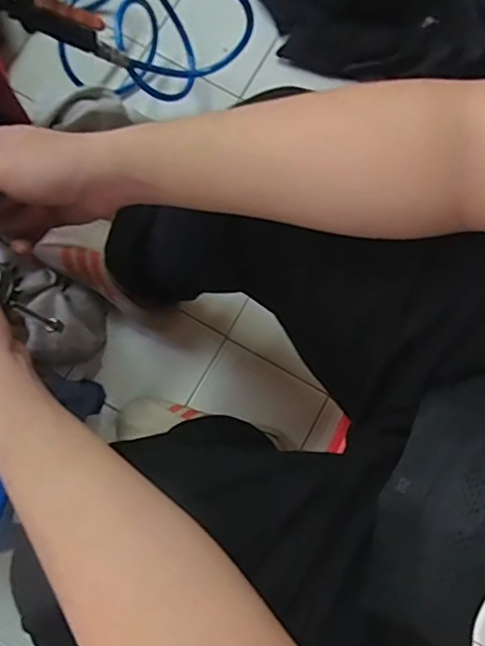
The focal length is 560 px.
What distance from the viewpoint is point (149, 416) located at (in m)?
0.875

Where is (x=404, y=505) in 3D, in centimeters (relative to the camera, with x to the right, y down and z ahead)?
(9.6, 10.9, 34.1)

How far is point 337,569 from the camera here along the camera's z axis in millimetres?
429

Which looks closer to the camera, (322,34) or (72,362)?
(72,362)

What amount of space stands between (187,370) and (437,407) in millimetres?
608

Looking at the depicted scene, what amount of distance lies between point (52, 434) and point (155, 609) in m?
0.122

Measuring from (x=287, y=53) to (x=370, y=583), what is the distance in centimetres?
98.7

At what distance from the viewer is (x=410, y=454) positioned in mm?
380

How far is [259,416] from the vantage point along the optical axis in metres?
0.954

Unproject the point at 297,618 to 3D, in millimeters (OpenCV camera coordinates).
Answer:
(39, 216, 413)

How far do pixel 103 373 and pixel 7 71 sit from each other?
1.997 ft

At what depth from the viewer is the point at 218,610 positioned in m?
0.327

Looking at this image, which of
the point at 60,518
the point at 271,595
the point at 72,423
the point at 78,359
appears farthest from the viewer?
the point at 78,359

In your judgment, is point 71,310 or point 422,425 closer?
point 422,425

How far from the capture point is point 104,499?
1.116 feet

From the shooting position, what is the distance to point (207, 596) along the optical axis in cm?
32.9

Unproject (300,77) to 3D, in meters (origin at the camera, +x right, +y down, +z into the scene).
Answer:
(0.110, -0.476, 1.090)

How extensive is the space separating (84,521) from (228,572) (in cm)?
9.5

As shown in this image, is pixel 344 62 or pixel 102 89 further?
pixel 344 62

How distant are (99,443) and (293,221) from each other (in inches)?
8.11

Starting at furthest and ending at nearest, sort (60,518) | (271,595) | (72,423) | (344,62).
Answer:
(344,62) > (271,595) > (72,423) > (60,518)

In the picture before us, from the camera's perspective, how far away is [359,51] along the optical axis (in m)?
1.098

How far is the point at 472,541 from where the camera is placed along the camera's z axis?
0.301 metres
